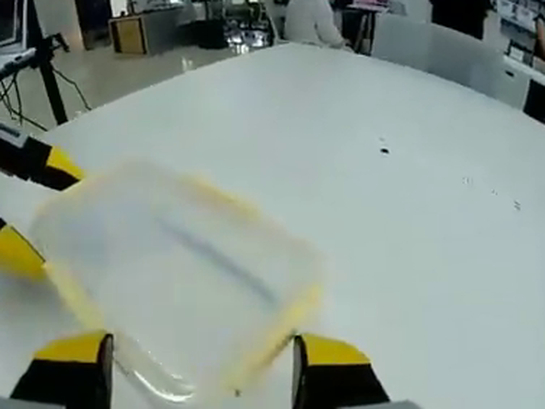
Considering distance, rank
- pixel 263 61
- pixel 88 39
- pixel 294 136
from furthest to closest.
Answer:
1. pixel 88 39
2. pixel 263 61
3. pixel 294 136

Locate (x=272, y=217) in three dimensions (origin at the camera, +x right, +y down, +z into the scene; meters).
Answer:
(0.000, 0.012, 0.276)

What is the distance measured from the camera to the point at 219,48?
3.740 meters

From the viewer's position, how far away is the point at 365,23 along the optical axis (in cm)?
314.4

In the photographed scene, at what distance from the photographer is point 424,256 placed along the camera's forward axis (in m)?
0.245

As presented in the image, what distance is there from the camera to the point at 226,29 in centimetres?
377.8

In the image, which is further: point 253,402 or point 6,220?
point 6,220

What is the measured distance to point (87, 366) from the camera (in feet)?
0.229

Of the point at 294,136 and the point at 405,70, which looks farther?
the point at 405,70

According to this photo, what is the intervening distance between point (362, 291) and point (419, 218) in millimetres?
115

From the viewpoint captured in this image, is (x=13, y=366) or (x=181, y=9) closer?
(x=13, y=366)

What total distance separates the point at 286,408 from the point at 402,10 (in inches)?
172.07

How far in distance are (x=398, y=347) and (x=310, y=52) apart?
2.838ft

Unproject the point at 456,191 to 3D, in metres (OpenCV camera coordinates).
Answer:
(0.228, -0.011, 0.322)

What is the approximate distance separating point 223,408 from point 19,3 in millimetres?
723

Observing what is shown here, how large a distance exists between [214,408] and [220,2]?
505.3 cm

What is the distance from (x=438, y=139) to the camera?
42.7 centimetres

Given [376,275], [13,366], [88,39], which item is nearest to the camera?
[13,366]

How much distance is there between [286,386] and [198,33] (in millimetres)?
4586

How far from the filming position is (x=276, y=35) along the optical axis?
1.851 meters

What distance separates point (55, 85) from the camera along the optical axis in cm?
59.5

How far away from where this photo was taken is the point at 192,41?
3.967 m

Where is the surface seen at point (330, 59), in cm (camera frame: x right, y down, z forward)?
(18.1, -39.6, 77.6)
